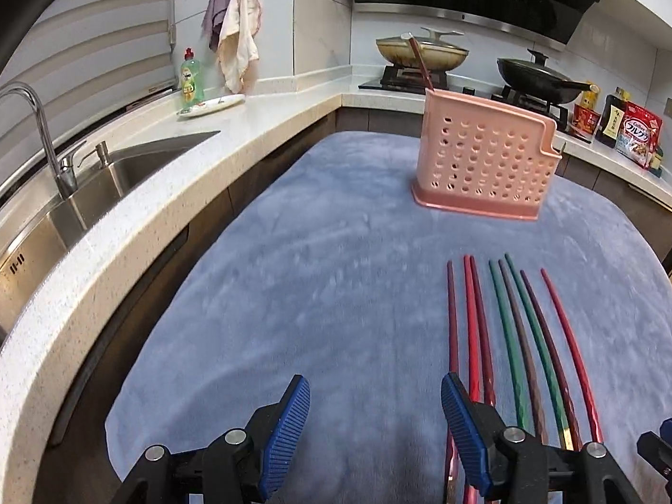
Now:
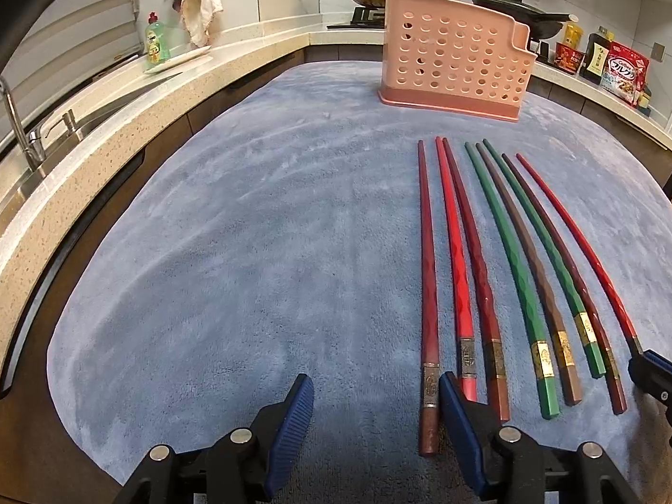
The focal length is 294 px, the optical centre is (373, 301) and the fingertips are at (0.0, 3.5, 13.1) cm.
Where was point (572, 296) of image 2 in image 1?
[560, 416]
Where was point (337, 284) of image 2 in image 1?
[383, 413]
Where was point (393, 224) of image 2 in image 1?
[426, 360]
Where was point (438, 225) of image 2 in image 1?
[462, 357]
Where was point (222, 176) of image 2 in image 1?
[275, 285]
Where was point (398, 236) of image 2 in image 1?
[430, 372]
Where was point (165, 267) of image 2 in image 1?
[233, 379]
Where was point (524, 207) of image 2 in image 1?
[533, 332]
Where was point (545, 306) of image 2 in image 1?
[537, 428]
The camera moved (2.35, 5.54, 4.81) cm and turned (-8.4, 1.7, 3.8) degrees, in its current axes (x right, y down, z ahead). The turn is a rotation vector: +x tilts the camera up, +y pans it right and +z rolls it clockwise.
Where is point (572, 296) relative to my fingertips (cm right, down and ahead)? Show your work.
Match in image 1: (560, 416)
Lens distortion: too large to triangulate
Depth by eye ≈ 15.0 cm
Right of the camera ≈ 12.2 cm
Down from the camera ≈ -0.3 cm
Offset = (right, down, depth) − fingertips = (12.2, -0.3, 15.0) − (0.0, 3.5, 13.1) = (12.2, -3.8, 1.9) cm
If I closed now, would that point be between the fingertips? no
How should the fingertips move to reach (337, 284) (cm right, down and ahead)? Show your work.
Match in image 1: (383, 413)
Lens distortion: too large to triangulate
Depth by eye ≈ 14.7 cm
Right of the camera = (x − centre x) × depth ÷ focal length = (337 − 373) × 14.7 ÷ 294 = -1.8 cm
Down from the camera = (y − centre y) × depth ÷ focal length = (284 − 301) × 14.7 ÷ 294 = -0.8 cm
Offset = (right, down, depth) − fingertips = (-1.8, -0.8, 14.7) − (0.0, 3.5, 13.1) = (-1.8, -4.3, 1.6) cm
If I closed now, would that point be between the fingertips? no
